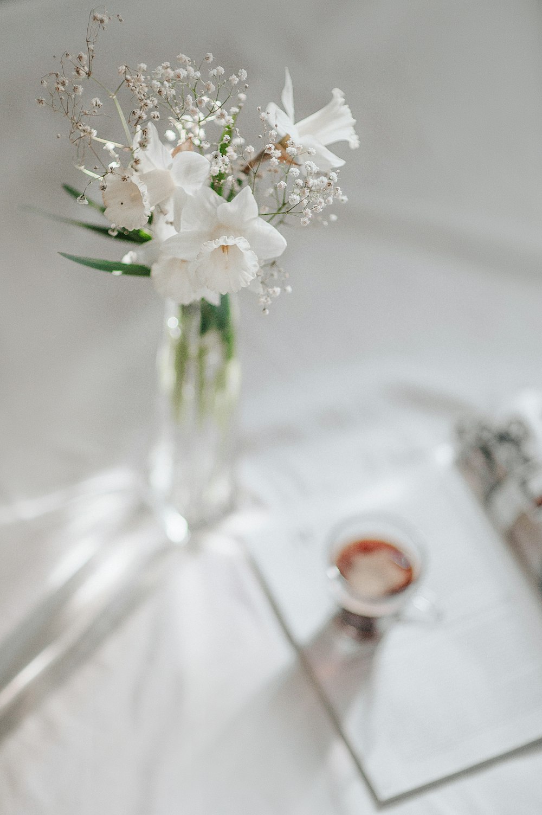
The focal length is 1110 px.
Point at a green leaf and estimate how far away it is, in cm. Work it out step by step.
Location: (96, 228)
Edge pixels: (23, 208), (152, 239)
Apparent size = √((152 - 23)² + (239 - 208)²) = 133 px
Actual size ≈ 7.6 cm
Distance = focal length × actual size / apparent size = 1110 × 7.6 / 133 = 63.4 cm
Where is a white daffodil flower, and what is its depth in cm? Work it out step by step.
Location: (224, 241)
Edge pixels: (166, 241), (284, 245)
Apparent size = √((284 - 166)² + (245 - 241)²) = 118 px
Actual size ≈ 6.3 cm
Distance = focal length × actual size / apparent size = 1110 × 6.3 / 118 = 59.3 cm
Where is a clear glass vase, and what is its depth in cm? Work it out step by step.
Location: (197, 415)
Edge pixels: (187, 537), (204, 300)
Apparent size = √((204 - 187)² + (537 - 300)²) = 238 px
Actual size ≈ 17.1 cm
Distance = focal length × actual size / apparent size = 1110 × 17.1 / 238 = 79.8 cm
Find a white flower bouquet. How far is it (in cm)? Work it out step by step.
Location: (197, 192)
Edge pixels: (119, 17), (180, 502)
Apparent size = √((180 - 119)² + (502 - 17)²) = 489 px
Actual size ≈ 26.8 cm
Distance = focal length × actual size / apparent size = 1110 × 26.8 / 489 = 60.8 cm
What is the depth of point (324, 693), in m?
0.776
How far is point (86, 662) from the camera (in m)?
0.791
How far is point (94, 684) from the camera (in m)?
0.780
